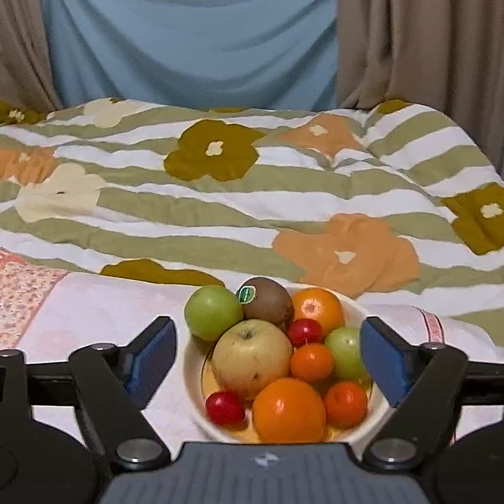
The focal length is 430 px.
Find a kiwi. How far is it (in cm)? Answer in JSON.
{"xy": [263, 299], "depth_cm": 40.0}
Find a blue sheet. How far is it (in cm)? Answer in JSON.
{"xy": [224, 26], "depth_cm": 146.1}
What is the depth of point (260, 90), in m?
1.582
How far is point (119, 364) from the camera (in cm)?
10.2
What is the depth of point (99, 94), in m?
1.648
